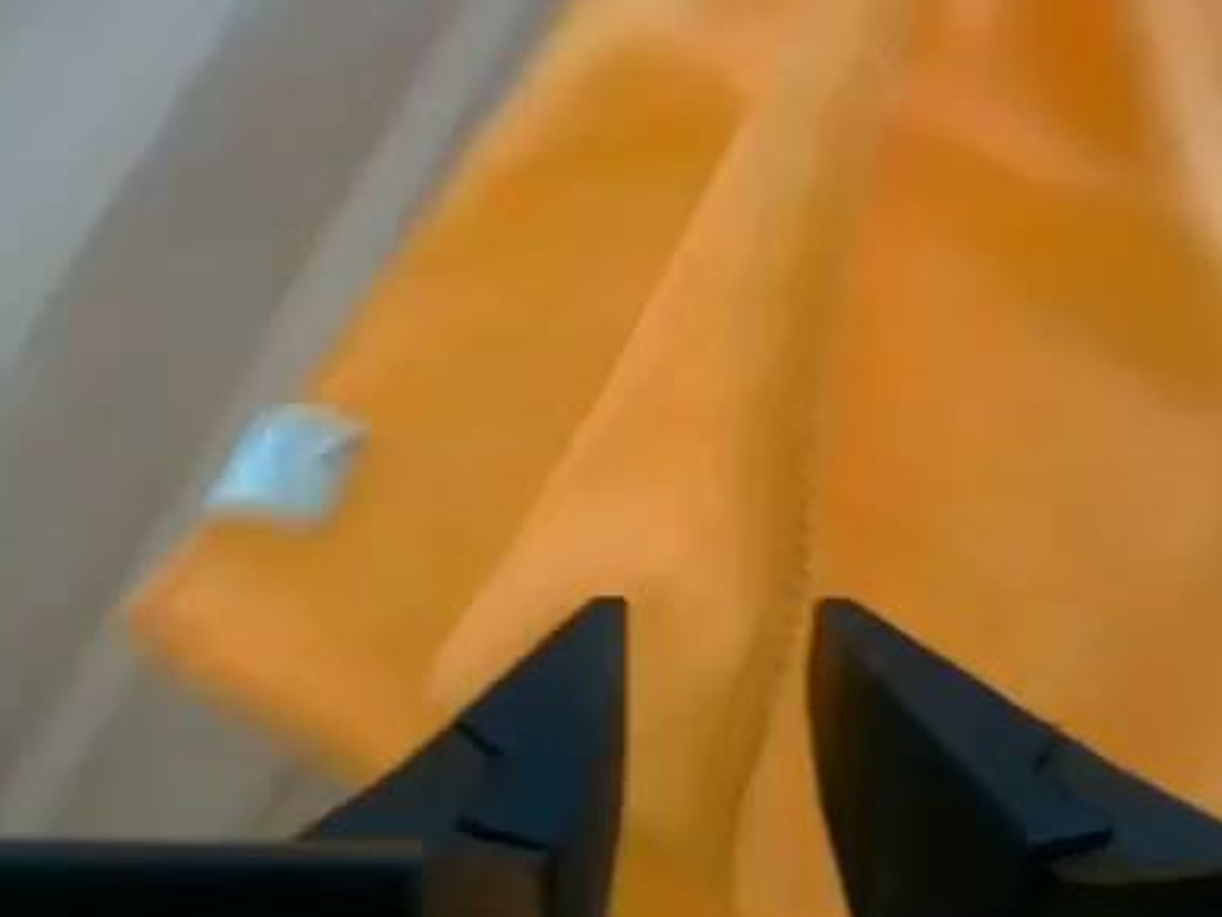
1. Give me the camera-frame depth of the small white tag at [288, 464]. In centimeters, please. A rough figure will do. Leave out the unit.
19
